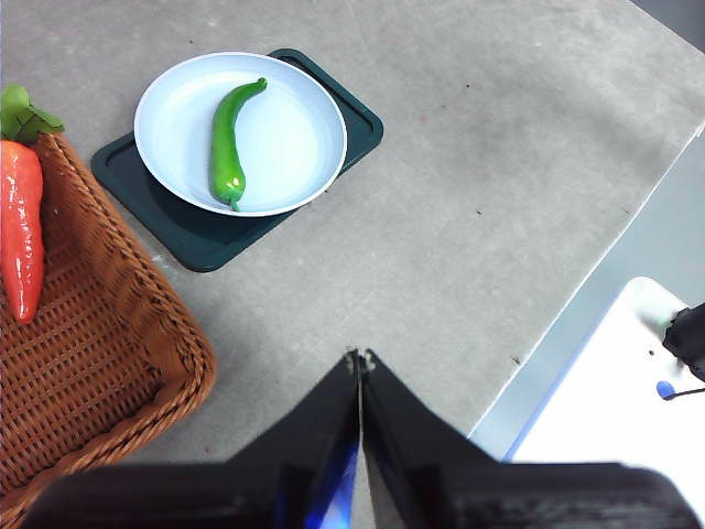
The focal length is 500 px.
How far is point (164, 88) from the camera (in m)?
0.502
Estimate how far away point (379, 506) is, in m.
0.100
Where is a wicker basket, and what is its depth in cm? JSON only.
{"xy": [111, 363], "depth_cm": 38.6}
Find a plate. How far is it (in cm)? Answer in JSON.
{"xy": [290, 129], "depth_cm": 53.1}
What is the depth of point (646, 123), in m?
0.652
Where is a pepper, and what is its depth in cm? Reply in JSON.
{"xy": [226, 170], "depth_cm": 46.0}
